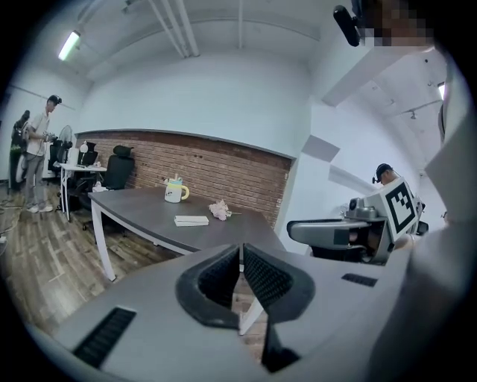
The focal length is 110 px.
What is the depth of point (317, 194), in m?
1.090
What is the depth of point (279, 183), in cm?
129.3
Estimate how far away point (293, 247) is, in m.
1.134
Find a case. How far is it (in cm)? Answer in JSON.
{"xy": [191, 220], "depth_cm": 51.5}
